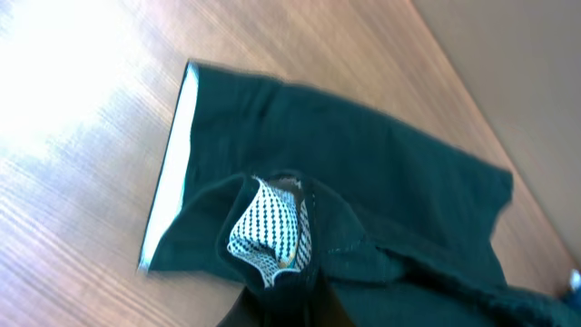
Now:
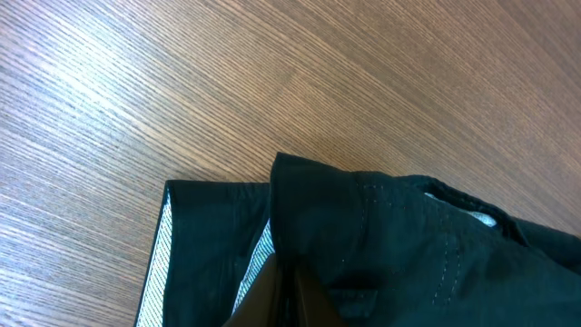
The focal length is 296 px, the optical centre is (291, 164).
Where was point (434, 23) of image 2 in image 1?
[351, 66]
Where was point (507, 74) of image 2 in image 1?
[400, 113]
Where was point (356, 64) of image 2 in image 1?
[292, 78]
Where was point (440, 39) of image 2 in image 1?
[355, 78]
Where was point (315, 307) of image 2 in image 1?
on the gripper
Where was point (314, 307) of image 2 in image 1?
on the gripper
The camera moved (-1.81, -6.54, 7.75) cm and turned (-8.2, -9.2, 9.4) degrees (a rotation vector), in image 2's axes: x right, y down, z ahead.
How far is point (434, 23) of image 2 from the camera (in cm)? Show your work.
In image 1: (351, 66)
Lens distortion: small
Corrected for the turn = (351, 66) rotated by (8.2, 9.2, -9.4) degrees = (385, -3)
Disparity in x = 385 - 434 = -49 px
Pixels from centre = 385 - 291 = 94 px
Depth = (focal length * move right - pixels from centre * move ahead) / disparity = (296 * (-1.81) - 94 * 7.75) / (-49) = (-535.76 - 728.5) / (-49) = -1264.26 / (-49) = 25.8 cm
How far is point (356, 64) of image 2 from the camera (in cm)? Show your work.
In image 1: (292, 78)
Lens distortion: small
Corrected for the turn = (292, 78) rotated by (8.2, 9.2, -9.4) degrees = (322, 26)
Disparity in y = 26 - 64 = -38 px
Pixels from centre = 26 - 164 = -138 px
Depth = (focal length * move down - pixels from centre * move ahead) / disparity = (296 * (-6.54) - (-138) * 7.75) / (-38) = (-1935.84 - (-1069.5)) / (-38) = -866.34 / (-38) = 22.8 cm
